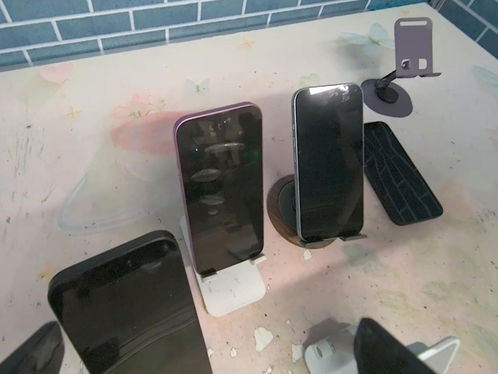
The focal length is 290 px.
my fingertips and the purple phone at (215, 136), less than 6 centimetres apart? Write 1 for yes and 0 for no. 0
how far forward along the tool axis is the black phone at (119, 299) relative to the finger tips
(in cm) 5.1
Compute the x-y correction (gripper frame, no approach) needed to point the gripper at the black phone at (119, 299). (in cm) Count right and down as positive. (-5.0, 5.3)
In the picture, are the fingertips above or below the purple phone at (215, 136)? below
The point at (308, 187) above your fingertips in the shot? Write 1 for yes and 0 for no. 1
